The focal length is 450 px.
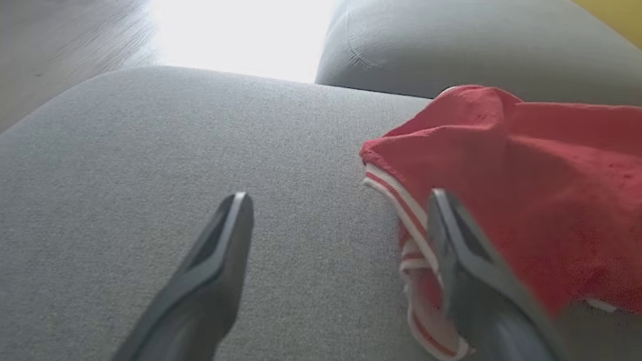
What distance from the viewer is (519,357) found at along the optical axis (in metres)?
0.067

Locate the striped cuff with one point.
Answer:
(409, 247)

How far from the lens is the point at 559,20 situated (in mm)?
764

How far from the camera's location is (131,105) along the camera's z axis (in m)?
0.357

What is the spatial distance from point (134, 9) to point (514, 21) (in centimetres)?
136.9

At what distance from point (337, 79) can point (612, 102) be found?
1.248ft

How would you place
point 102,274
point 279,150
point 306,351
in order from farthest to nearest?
point 279,150 → point 102,274 → point 306,351

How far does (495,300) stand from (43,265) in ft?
0.721

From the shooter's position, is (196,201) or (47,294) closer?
(47,294)

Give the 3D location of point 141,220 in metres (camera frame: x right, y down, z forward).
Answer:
(-0.097, 0.022, 0.246)

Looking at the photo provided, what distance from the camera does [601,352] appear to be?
7.95 inches

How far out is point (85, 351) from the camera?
18.5 cm

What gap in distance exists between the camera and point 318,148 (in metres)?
0.315

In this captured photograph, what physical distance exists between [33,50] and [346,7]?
94.9cm

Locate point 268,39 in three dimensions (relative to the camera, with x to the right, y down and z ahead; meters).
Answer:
(-0.178, -0.488, 1.531)

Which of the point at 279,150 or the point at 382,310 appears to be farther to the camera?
the point at 279,150

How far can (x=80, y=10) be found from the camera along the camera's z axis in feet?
4.957

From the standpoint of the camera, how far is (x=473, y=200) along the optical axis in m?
0.199
